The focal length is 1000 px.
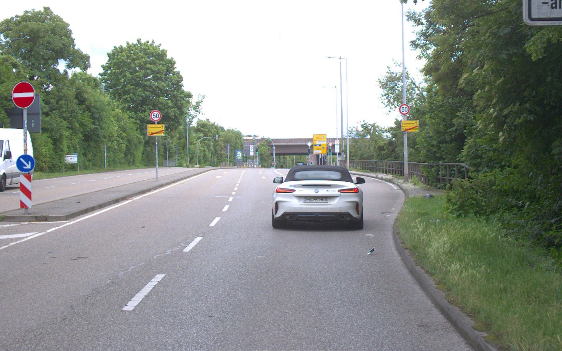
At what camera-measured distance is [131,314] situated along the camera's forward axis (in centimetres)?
925

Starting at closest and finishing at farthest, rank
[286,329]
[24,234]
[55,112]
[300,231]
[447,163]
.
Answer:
[286,329]
[24,234]
[300,231]
[447,163]
[55,112]

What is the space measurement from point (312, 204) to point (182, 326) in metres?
10.6

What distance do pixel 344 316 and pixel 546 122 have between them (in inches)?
270

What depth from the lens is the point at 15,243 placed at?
15372 millimetres

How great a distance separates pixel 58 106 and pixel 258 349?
6650 cm

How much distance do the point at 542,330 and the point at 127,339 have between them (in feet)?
10.7

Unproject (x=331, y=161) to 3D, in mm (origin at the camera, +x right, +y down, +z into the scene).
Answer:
(1059, -207, 20322)

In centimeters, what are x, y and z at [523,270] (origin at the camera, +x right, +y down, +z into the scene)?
(272, 109, 1116)

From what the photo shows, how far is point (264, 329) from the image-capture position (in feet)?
28.0

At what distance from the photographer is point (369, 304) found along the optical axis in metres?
9.94

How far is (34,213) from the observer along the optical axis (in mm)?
21450

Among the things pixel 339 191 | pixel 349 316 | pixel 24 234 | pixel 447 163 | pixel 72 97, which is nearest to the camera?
pixel 349 316

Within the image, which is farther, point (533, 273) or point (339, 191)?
point (339, 191)

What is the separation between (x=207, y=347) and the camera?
776 cm

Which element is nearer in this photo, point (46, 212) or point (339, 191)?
point (339, 191)

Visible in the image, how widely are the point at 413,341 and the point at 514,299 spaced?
3.68ft

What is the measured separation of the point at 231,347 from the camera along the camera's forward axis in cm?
788

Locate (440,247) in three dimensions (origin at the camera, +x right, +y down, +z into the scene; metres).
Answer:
(1.96, 0.92, 12.23)

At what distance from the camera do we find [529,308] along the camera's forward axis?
8393mm

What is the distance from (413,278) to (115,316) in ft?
13.6

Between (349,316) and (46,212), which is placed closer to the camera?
(349,316)

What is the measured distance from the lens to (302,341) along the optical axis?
26.5 ft
